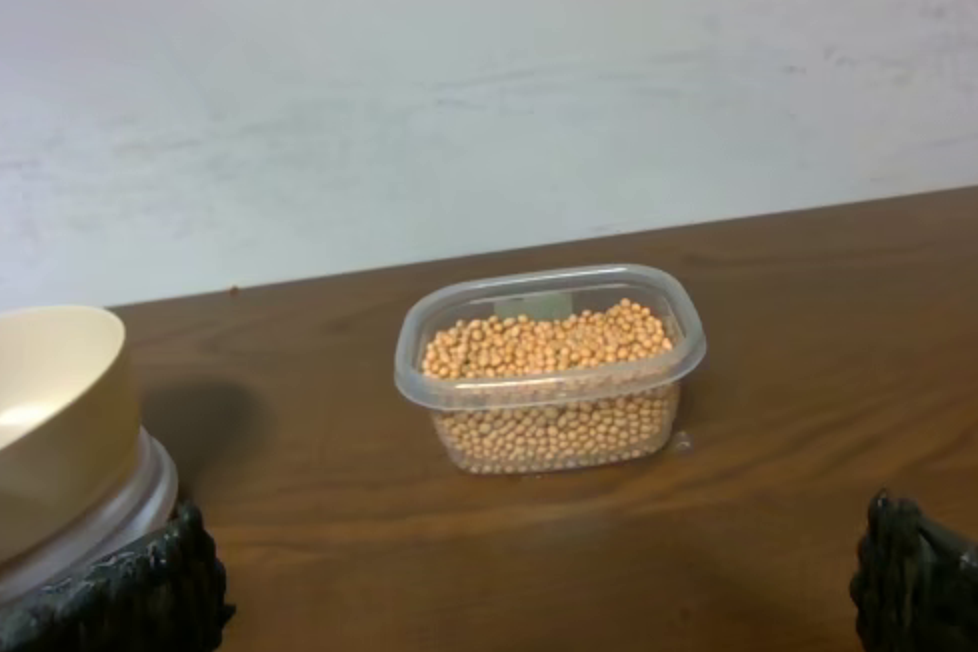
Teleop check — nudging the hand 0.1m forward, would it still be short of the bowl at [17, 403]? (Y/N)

Y

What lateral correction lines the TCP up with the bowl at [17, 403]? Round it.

The left/right gap between the gripper fingers and the bowl at [17, 403] measures 30cm left.

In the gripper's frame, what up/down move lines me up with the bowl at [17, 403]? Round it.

The up/down move of the end effector in its own frame that lines it up with the bowl at [17, 403] is 12cm down.

